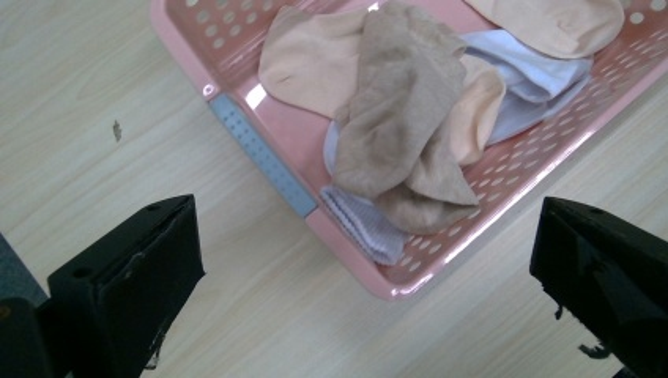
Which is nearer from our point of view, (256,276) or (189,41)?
(189,41)

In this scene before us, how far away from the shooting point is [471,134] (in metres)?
0.244

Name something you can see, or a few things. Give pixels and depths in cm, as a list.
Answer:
- tan sock [397,118]: 21.2 cm
- basket [479,205]: 19.4 cm

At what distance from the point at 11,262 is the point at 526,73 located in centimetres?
39.5

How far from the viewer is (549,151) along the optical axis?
0.634 ft

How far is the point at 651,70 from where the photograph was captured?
0.628ft

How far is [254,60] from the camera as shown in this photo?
0.264 m

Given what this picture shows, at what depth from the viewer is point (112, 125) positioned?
0.855 feet

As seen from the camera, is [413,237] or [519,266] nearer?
[413,237]

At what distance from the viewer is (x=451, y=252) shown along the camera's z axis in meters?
0.179

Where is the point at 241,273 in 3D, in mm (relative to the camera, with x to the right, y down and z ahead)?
(-69, 63, 256)

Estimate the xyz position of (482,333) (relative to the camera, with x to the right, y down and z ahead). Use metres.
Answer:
(0.114, 0.110, 0.261)

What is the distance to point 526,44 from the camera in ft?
0.864

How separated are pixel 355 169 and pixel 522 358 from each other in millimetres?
197

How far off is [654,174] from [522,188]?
0.606 feet

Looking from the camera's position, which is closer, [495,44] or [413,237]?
[413,237]

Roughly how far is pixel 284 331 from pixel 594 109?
0.251m

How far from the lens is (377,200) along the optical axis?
0.231 meters
